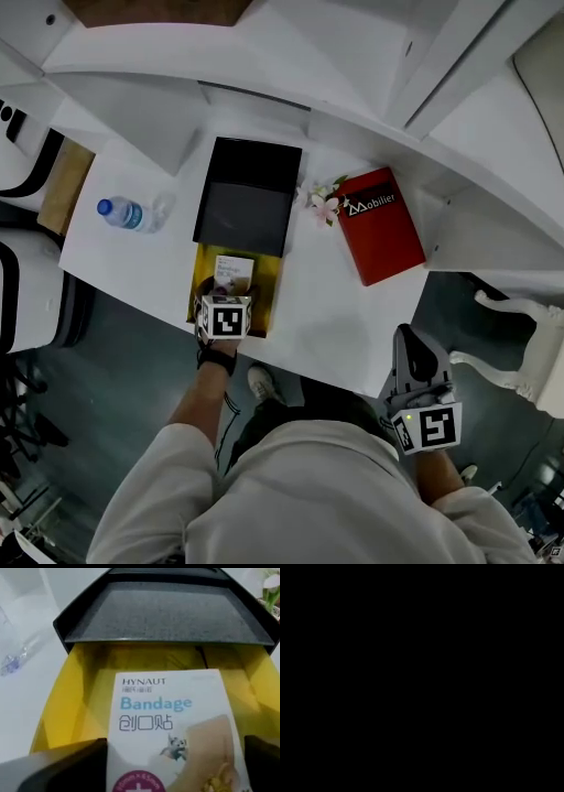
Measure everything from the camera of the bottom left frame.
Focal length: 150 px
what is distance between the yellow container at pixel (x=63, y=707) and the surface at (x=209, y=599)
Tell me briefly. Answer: Approximately 20.1 centimeters.
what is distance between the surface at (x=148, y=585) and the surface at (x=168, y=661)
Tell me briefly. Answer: ~12.3 centimeters
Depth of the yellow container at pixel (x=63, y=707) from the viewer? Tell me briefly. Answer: That's 12.8 centimeters.
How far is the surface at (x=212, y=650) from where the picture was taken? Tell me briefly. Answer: Approximately 16.8 centimeters.
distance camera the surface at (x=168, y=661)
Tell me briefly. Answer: It's 16.7 centimeters away.
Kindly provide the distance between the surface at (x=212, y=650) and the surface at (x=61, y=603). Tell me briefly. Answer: Approximately 29.9 centimeters.
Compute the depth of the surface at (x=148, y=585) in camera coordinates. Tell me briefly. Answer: I'd say 19.7 centimeters.
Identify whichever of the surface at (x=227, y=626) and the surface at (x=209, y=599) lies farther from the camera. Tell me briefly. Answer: It would be the surface at (x=209, y=599).
